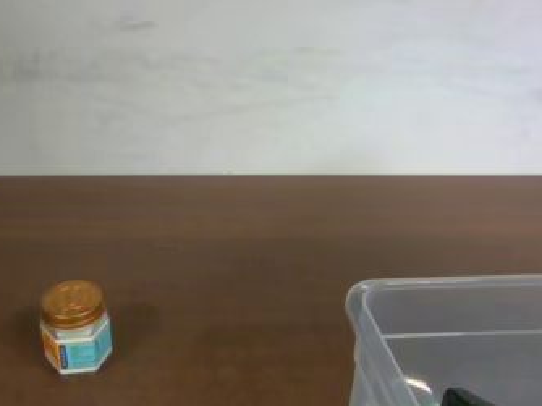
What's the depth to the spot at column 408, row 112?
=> It's about 25.1 in away.
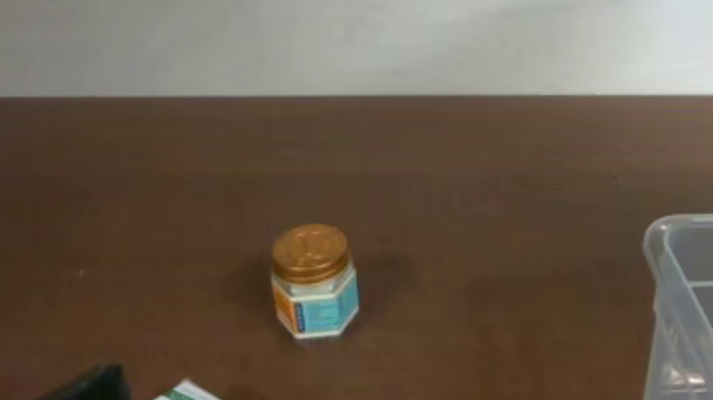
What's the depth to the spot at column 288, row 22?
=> It's about 23.8 in away.
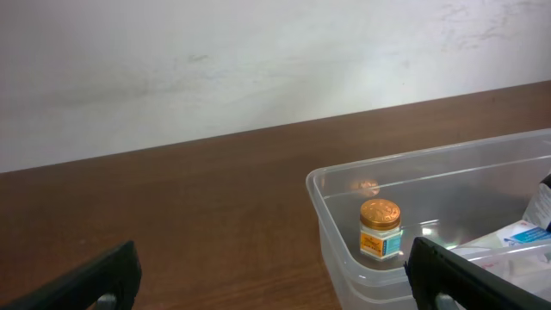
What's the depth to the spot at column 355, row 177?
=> It's about 11.3 in away.
